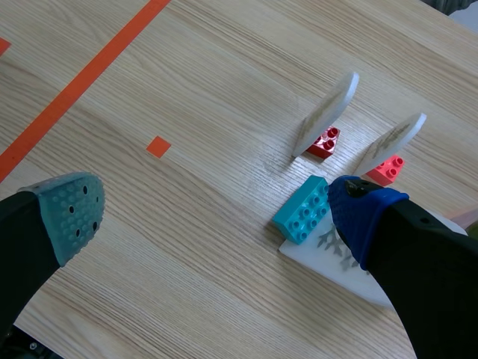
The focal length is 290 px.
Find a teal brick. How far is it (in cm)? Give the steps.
Pixel: (302, 212)
Endpoints: (283, 235), (327, 183)
Size in the image = sqrt((327 - 283)**2 + (235 - 183)**2) = 68 px
Real size ~ 6.8 cm
Depth = focal length * real size / size in the image = 290 * 6.8 / 68 = 29.0 cm
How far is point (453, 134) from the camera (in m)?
0.372
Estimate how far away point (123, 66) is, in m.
0.341
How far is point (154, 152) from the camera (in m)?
0.318
